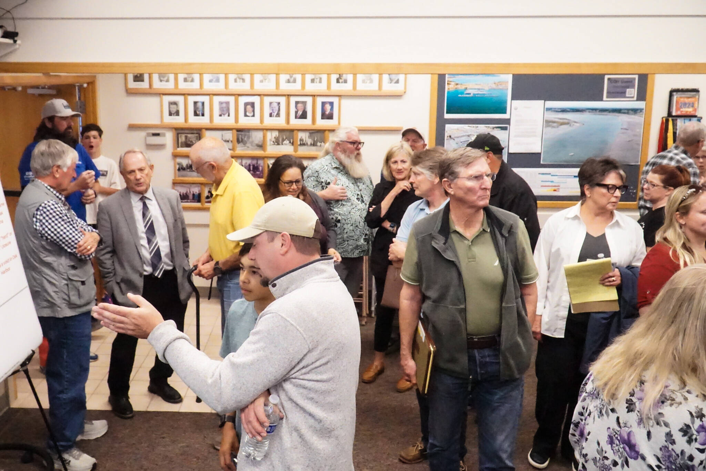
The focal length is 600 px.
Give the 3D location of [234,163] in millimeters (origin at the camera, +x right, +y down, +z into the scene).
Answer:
(-658, -398, 3354)

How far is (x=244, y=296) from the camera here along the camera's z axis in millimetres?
1890

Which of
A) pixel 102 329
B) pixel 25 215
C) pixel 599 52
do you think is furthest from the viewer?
pixel 102 329

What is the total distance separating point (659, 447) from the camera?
1404 mm

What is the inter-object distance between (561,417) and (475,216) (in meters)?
1.31

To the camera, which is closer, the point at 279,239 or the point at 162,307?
the point at 279,239

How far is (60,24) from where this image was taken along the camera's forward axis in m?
3.33

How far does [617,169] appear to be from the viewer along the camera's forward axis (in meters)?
2.75

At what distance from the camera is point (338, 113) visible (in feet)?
12.7

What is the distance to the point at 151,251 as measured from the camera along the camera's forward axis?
3477mm

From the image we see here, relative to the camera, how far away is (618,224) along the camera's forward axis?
2820 mm

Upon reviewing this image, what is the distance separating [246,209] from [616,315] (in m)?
1.91

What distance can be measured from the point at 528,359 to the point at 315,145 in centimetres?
229

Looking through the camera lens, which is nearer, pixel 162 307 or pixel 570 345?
pixel 570 345

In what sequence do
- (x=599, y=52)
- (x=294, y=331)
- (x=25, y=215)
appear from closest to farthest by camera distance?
1. (x=294, y=331)
2. (x=25, y=215)
3. (x=599, y=52)

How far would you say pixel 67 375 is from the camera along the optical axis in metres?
2.99

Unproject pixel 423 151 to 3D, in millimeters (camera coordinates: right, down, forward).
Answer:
(361, -428, 3088)

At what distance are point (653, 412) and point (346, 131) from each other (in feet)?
9.21

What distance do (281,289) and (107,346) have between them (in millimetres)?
3508

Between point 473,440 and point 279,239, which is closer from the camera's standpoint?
point 279,239

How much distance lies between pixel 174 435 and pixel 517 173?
2.50 metres

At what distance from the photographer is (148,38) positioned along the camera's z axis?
3.37 metres

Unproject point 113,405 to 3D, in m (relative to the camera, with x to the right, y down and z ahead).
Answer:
(-1.43, 1.02, 3.60)
